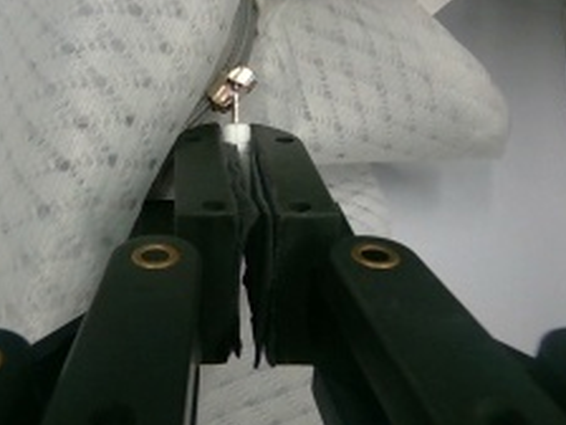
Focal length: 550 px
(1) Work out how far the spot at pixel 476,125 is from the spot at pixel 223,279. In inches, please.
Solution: 4.1
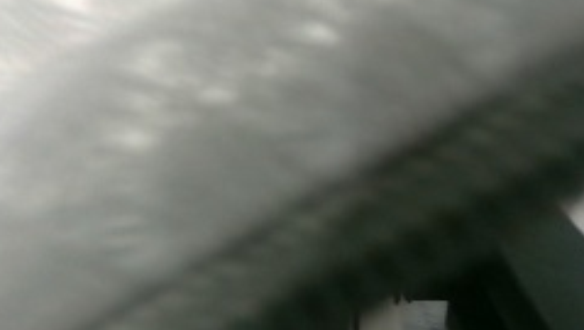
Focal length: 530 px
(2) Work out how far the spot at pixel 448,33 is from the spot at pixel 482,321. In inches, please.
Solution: 2.5
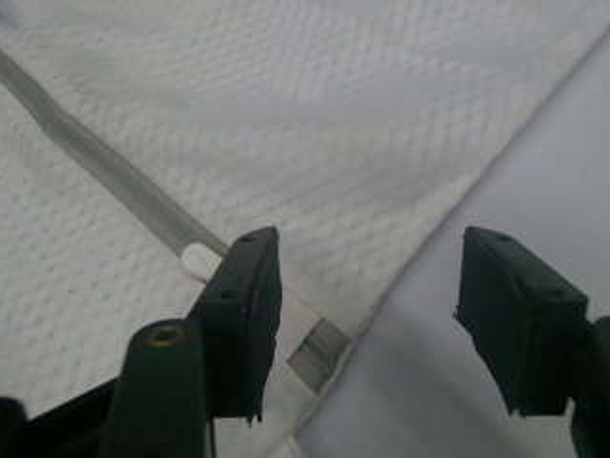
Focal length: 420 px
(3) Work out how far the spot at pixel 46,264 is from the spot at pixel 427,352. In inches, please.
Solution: 5.6
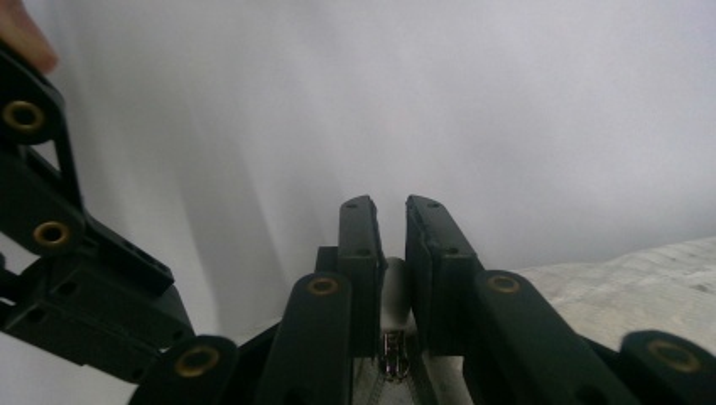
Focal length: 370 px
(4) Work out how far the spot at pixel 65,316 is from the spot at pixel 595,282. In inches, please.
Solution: 5.8
